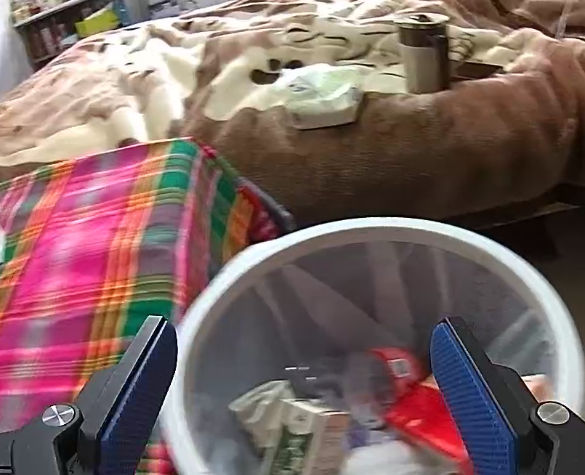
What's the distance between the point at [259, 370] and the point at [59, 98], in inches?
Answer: 36.8 in
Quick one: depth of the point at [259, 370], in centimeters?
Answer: 31.2 cm
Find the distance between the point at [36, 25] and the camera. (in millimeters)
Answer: 2062 mm
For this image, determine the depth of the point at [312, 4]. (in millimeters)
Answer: 1290 mm
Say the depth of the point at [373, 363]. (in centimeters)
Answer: 31.4 cm
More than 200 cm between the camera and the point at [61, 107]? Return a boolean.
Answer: false
